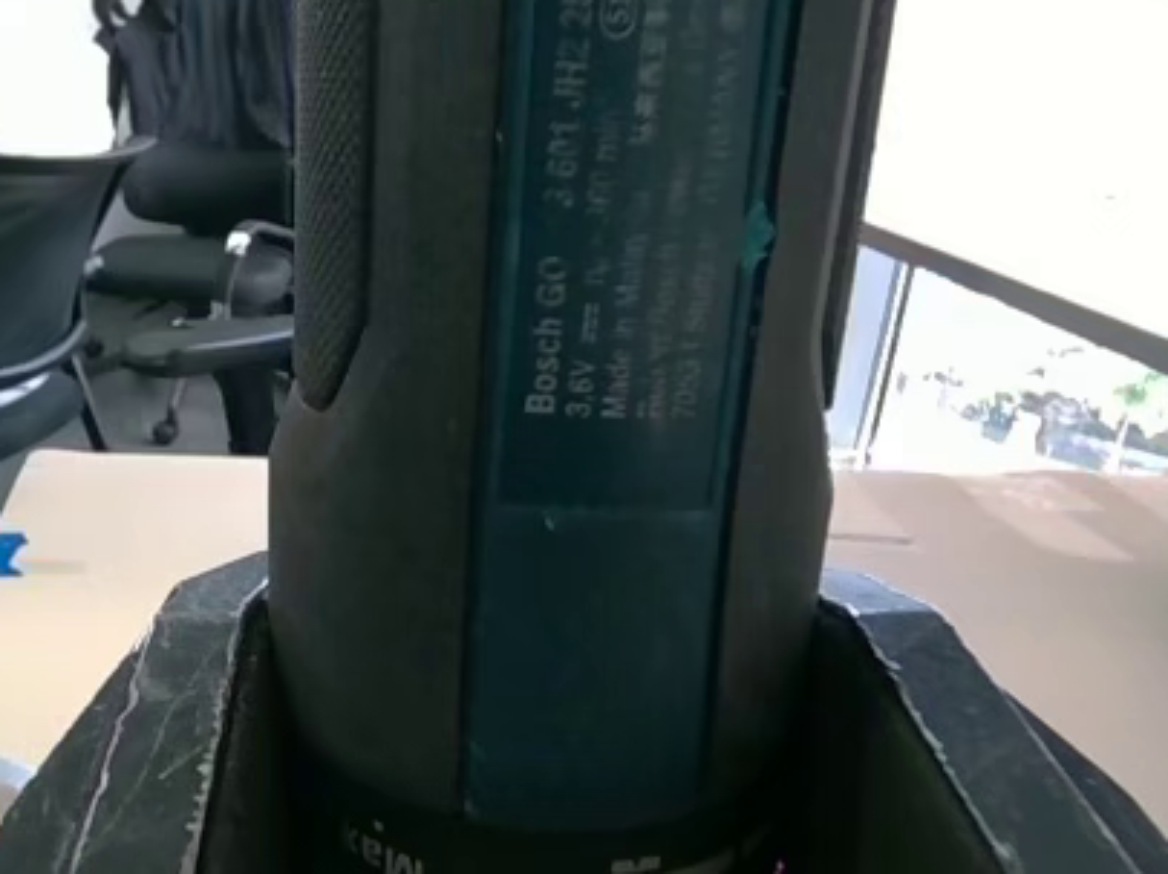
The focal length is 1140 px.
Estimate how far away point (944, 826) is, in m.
0.061
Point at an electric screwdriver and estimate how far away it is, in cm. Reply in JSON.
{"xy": [592, 53], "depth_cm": 5.7}
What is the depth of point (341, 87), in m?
0.062
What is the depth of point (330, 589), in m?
0.069
